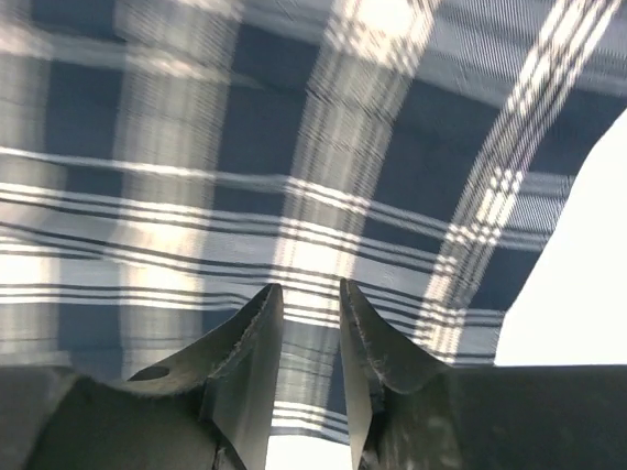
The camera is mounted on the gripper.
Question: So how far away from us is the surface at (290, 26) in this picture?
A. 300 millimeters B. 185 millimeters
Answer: B

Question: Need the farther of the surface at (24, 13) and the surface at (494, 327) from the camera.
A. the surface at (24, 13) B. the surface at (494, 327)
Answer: B

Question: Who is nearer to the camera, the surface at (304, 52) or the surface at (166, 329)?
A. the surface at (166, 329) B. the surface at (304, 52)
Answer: B

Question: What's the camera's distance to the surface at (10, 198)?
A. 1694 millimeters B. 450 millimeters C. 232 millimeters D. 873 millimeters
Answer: C

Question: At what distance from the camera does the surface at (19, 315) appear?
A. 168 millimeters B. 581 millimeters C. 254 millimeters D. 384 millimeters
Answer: C

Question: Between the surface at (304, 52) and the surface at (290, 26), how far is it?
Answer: 12 millimeters

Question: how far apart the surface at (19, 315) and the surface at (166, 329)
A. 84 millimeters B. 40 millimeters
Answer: A

